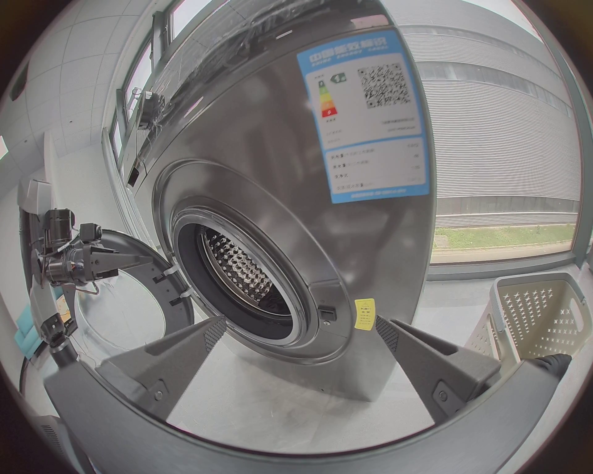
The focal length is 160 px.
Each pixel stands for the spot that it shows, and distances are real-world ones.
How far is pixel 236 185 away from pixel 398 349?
0.181 m

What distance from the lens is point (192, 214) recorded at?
20.8 centimetres

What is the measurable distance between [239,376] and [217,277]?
45.8cm

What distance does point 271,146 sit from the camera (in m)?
0.112

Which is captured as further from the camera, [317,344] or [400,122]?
[317,344]

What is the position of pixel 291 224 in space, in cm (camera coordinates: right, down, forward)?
(-0.4, -1.1, 14.3)

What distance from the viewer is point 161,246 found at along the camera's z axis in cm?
34.4

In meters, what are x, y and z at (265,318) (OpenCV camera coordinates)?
(-0.082, 0.213, 0.384)

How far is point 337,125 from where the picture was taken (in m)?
0.088

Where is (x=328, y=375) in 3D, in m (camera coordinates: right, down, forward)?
(0.071, 0.308, 0.283)

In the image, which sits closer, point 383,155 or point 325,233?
point 383,155

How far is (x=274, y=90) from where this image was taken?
0.089 m

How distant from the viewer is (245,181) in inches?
5.51

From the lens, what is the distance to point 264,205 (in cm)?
14.5

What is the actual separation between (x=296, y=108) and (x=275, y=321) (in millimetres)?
409

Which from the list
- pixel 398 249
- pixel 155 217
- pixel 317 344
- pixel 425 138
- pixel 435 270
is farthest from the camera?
pixel 435 270

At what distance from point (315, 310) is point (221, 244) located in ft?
1.091

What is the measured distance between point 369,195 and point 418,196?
0.107 ft

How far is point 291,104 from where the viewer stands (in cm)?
9.0

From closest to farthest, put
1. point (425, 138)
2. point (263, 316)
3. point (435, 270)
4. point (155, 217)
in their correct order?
point (425, 138)
point (155, 217)
point (263, 316)
point (435, 270)

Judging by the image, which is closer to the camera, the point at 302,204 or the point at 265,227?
the point at 302,204

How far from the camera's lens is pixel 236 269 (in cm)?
46.1

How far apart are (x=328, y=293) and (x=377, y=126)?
157mm
